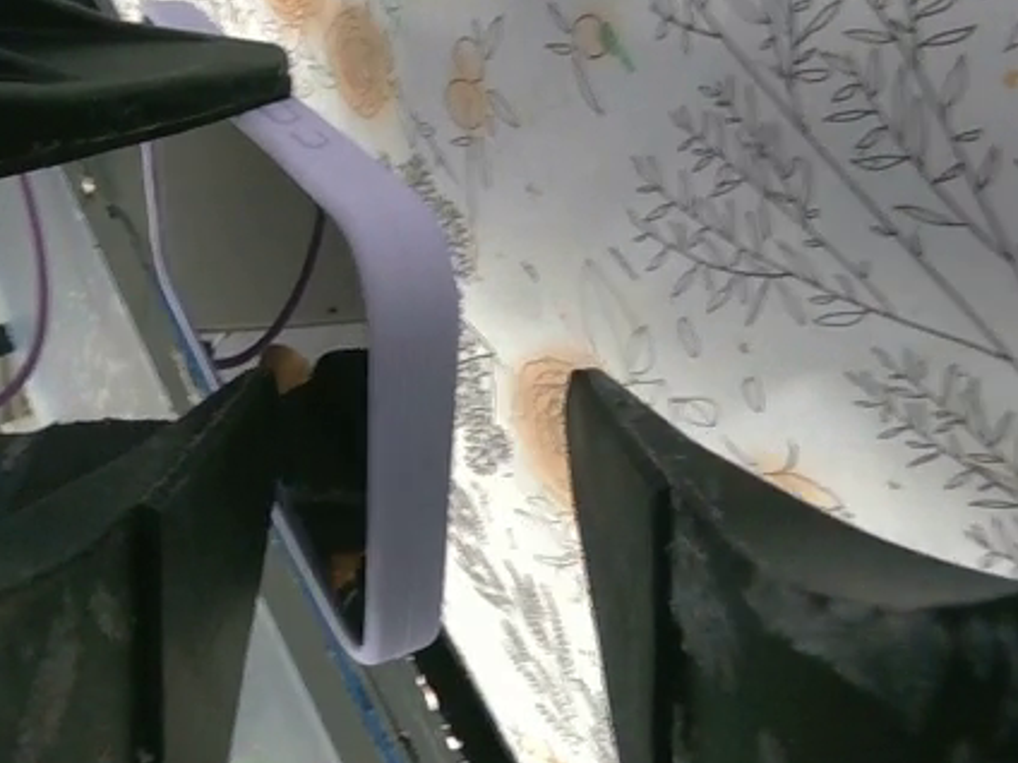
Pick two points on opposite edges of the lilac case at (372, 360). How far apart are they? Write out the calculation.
True span ≈ 7.6 cm
Edge pixels: (334, 129), (419, 647)
Span in pixels = √((419 − 334)² + (647 − 129)²) = 525 px
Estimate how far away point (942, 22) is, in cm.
11.9
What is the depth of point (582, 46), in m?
0.172
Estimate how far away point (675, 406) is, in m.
0.179
